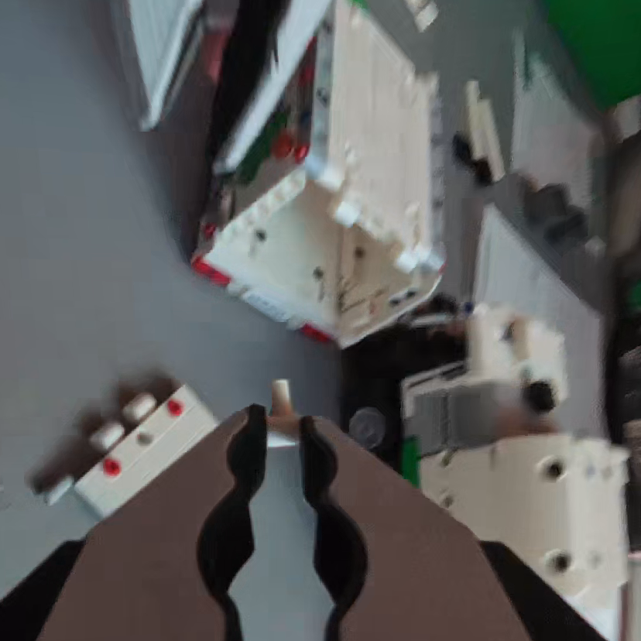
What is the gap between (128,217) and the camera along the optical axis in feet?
0.770

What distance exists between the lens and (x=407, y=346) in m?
0.270

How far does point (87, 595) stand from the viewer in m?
0.077

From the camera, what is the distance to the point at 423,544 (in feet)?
0.294

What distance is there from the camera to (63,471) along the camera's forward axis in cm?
18.7

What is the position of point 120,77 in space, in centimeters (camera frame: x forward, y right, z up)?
(25.2, -7.4, 8.2)

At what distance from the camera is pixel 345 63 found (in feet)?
0.816

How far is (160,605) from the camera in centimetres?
7.6

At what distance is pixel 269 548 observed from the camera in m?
0.233

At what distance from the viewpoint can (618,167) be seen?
594mm
